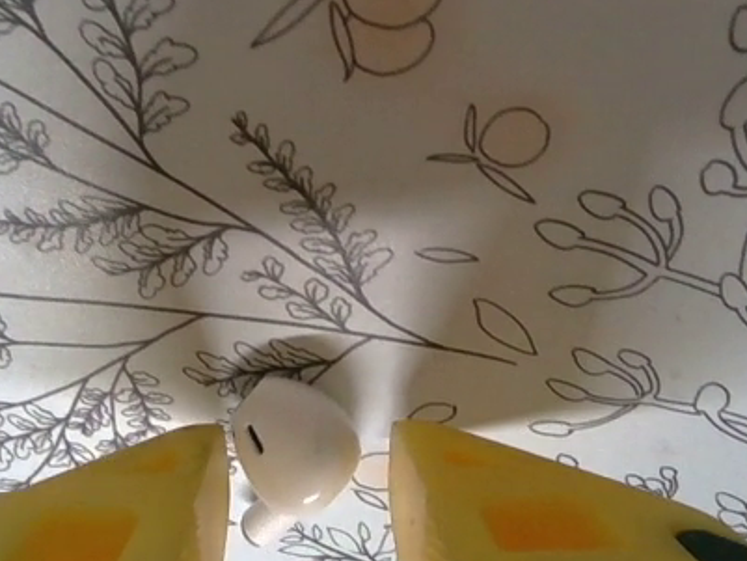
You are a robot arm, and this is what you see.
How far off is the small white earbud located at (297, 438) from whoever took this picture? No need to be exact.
Roughly 3 in from the viewpoint.
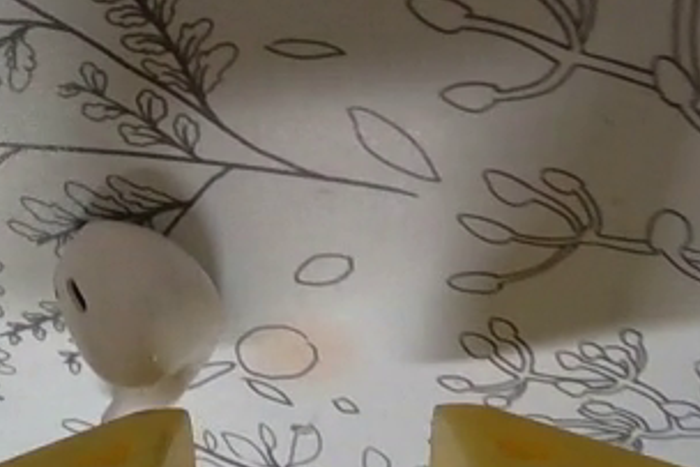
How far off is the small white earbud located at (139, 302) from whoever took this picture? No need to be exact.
Roughly 4 in from the viewpoint.
